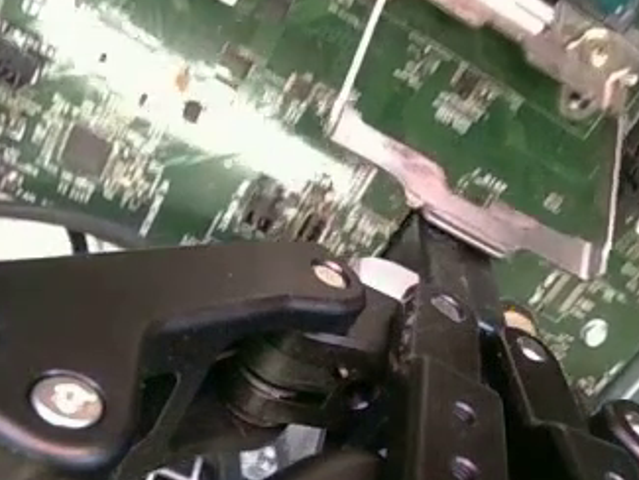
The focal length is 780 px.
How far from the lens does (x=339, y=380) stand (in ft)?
0.37

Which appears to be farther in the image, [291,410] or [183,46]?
[183,46]

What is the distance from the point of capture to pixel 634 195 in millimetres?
188

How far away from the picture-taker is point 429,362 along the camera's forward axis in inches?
3.92

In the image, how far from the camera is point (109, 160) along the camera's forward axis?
8.14 inches

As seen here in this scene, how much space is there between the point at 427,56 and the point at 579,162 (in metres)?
0.05

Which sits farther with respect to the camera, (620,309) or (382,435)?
(620,309)

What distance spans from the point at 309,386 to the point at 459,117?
0.344ft

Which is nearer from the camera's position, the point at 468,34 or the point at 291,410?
the point at 291,410

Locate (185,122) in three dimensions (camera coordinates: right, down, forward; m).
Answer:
(-0.033, -0.029, 0.201)

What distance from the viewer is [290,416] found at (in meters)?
0.11

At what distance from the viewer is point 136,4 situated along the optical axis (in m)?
0.19

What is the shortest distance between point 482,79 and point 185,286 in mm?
119

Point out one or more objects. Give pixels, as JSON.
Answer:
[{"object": "cpu cover", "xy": [535, 233]}]

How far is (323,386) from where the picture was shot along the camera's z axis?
11.1 cm

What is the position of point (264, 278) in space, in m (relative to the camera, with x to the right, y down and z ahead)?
(-0.007, 0.005, 0.106)

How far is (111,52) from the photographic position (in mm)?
194

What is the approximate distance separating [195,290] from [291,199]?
0.11m
